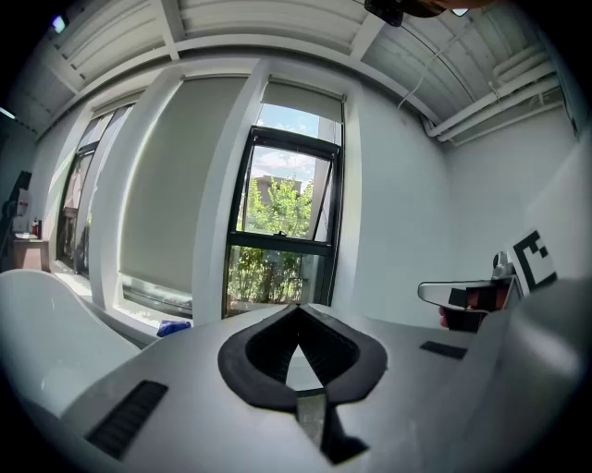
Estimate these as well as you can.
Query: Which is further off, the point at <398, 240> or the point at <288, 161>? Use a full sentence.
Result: Of the point at <398, 240> and the point at <288, 161>, the camera is farther from the point at <288, 161>.
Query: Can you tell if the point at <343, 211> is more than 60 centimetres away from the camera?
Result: Yes.
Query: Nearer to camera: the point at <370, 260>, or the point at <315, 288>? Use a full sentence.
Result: Of the point at <370, 260> and the point at <315, 288>, the lower depth value goes to the point at <370, 260>.
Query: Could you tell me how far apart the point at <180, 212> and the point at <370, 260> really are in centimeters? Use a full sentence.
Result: Taking depth into account, the point at <180, 212> and the point at <370, 260> are 118.8 centimetres apart.
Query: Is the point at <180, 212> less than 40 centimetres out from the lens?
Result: No.
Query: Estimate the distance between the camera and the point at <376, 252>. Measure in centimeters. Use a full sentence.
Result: Relative to the camera, the point at <376, 252> sits at a depth of 77.9 centimetres.
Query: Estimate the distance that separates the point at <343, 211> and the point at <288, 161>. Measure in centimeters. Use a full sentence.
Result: The segment joining the point at <343, 211> and the point at <288, 161> has a length of 61.4 centimetres.
